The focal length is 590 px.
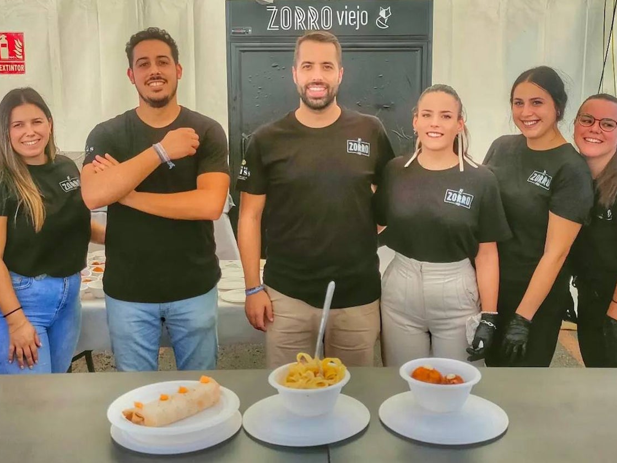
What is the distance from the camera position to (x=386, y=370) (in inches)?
50.5

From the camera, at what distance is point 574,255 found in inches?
68.4

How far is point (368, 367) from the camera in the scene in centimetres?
129

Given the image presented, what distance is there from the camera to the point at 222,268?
5.95 feet

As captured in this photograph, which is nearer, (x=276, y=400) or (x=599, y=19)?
(x=276, y=400)

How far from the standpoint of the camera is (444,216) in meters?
1.67

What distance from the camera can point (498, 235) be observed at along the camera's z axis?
5.52 feet

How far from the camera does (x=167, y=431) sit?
3.13ft

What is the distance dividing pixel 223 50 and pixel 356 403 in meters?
1.19

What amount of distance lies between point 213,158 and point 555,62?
1.07 m

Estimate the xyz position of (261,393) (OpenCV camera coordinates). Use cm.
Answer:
(-9, 32, 117)

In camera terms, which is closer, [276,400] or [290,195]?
[276,400]

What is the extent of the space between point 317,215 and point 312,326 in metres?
0.33

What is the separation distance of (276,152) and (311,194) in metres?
0.16

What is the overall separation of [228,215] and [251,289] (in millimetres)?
232

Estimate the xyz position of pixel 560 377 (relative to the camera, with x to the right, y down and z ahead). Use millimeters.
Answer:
(525, 303, 1232)

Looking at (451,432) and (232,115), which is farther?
(232,115)

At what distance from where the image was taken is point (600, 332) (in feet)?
5.96

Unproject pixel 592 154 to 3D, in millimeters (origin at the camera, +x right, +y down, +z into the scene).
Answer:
(827, -224, 1723)

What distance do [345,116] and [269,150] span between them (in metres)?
0.24

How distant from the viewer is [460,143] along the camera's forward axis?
1717 mm
